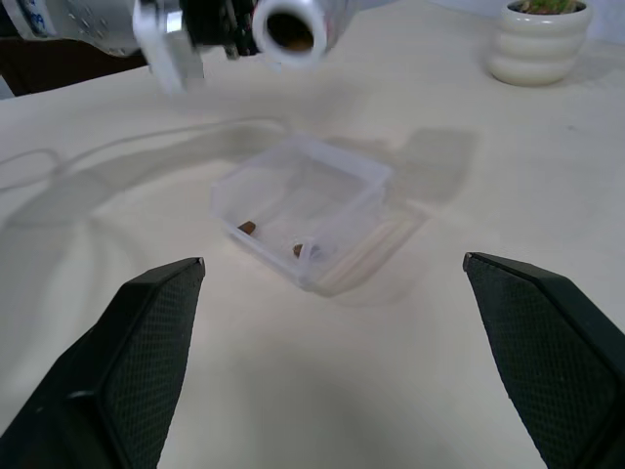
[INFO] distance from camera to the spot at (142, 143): 0.421 m
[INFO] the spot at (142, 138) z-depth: 0.429 m
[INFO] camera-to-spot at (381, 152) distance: 0.365 m
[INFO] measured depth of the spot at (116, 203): 0.343 m
